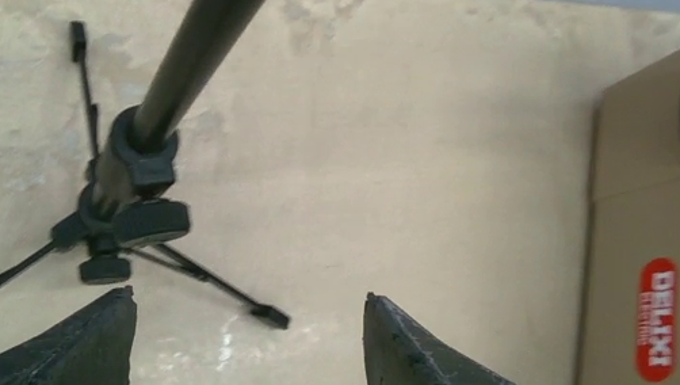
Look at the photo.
Query: Can you tell how far point (x=360, y=90) is from the camera?
A) 26.6 cm
B) 18.0 cm
C) 39.4 cm
D) 12.2 cm
Result: C
Query: Depth of point (x=235, y=29) from the viewer?
A) 28.8 cm
B) 9.9 cm
C) 16.9 cm
D) 49.3 cm
Result: B
Query: nearer the camera? point (x=77, y=87) or point (x=367, y=49)
A) point (x=367, y=49)
B) point (x=77, y=87)
Result: B
Query: Depth to point (x=226, y=275), please.
A) 125.6 cm
B) 31.7 cm
C) 63.1 cm
D) 15.9 cm
Result: B
